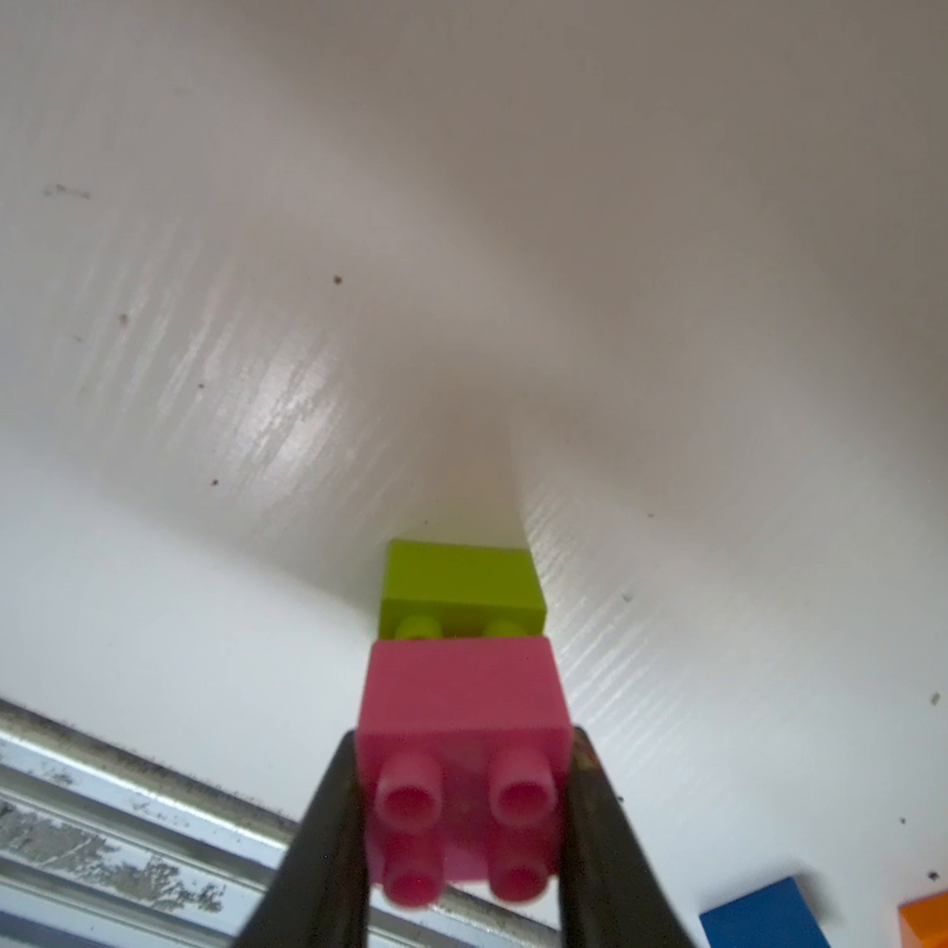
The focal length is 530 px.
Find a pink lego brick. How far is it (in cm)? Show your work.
Pixel: (465, 728)
Endpoints: (358, 774), (568, 769)
Size in the image = sqrt((568 - 358)^2 + (774 - 769)^2) = 210 px
Actual size ≈ 3.0 cm
Depth = focal length * actual size / size in the image = 530 * 3.0 / 210 = 7.6 cm
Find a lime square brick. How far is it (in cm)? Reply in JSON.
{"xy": [455, 590], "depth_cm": 10.4}
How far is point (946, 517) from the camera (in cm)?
13.0
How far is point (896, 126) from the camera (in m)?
0.099
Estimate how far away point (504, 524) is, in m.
0.120
